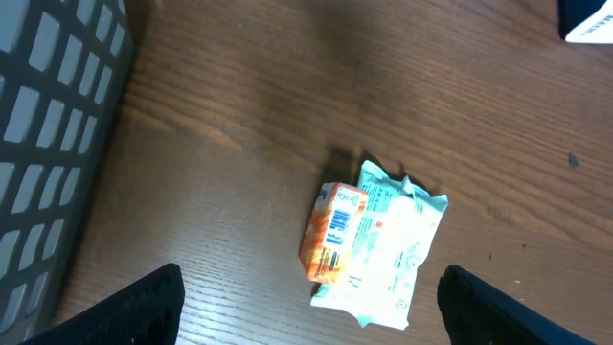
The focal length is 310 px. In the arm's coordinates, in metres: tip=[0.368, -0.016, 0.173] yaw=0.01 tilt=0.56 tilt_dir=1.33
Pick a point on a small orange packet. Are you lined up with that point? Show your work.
Small orange packet: pixel (327, 249)
Going straight down, the gripper lands at: (275, 227)
Offset right in the image ≈ 0.035 m
Offset up in the image ≈ -0.011 m
Image right, in the arm's axes = (cos(yaw), sin(yaw)) = (cos(0.01), sin(0.01)) = (1.000, 0.010)
Image up, in the arm's axes = (-sin(yaw), cos(yaw)) = (-0.010, 1.000)
Move = offset right × image right + offset up × image up = 0.035 × (1.000, 0.010) + (-0.011) × (-0.010, 1.000) = (0.035, -0.011) m
New position = tip + move = (0.368, -0.016) + (0.035, -0.011) = (0.403, -0.027) m
Length of the move = √(0.035² + (-0.011)²) = 0.037 m
Lined up (within 0.02 m)? 0.037 ≥ 0.02, so no
